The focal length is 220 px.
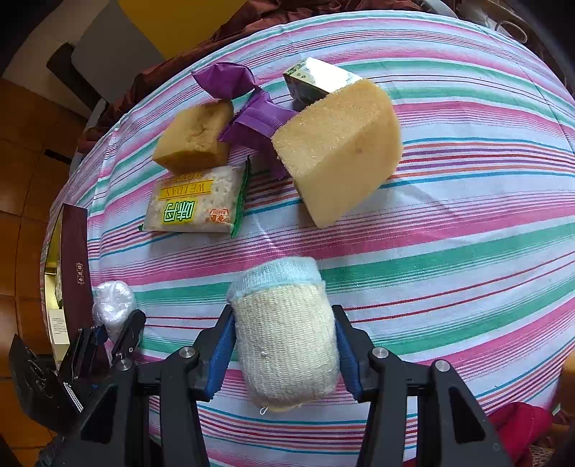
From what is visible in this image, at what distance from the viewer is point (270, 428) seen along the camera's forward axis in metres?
0.120

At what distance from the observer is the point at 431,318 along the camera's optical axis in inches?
4.07

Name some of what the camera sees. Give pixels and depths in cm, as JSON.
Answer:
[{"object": "blue cuff", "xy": [283, 327], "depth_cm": 9.0}, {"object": "cracker packet", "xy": [197, 205], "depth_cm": 14.8}, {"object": "small green box", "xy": [316, 81], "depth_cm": 11.9}]

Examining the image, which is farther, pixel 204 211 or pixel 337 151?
pixel 204 211

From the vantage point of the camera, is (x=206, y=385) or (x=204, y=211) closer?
(x=206, y=385)

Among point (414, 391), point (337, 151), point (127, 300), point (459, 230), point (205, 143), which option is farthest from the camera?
point (127, 300)

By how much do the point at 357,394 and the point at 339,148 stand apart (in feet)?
0.310

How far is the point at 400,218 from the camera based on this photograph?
0.120 metres

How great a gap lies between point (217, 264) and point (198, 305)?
0.036 m

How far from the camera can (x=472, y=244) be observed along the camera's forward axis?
0.327 feet

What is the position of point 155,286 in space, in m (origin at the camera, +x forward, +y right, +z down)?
(0.176, -0.116, 0.033)

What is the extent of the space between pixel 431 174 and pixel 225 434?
248mm

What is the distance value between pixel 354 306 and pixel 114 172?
13.96 inches

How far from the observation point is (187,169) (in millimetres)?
162

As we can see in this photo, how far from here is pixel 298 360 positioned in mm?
84

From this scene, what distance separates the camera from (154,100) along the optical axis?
0.811 ft

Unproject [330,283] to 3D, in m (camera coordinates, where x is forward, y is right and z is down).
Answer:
(0.129, 0.028, 0.019)

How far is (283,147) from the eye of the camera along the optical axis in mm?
93
